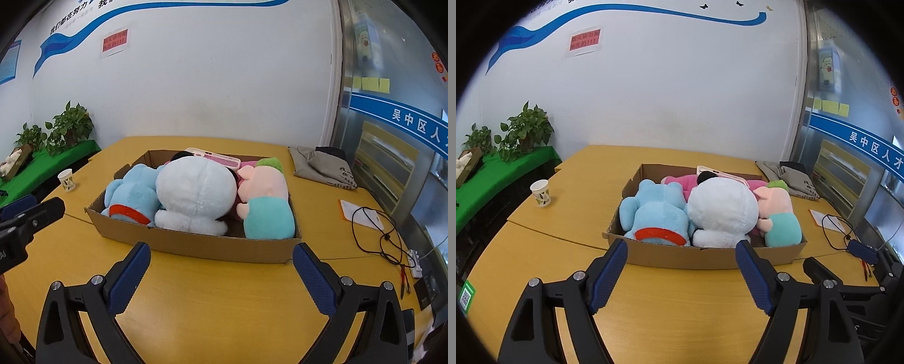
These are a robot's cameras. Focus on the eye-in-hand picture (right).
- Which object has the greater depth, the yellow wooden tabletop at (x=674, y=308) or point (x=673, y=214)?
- Point (x=673, y=214).
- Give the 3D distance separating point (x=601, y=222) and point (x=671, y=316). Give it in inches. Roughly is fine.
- About 12 inches.
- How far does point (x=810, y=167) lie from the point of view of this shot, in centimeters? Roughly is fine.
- About 87 centimeters.
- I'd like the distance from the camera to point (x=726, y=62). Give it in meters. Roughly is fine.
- About 0.73 meters.
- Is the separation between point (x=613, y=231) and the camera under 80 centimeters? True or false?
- True.
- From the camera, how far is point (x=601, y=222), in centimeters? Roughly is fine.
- About 42 centimeters.
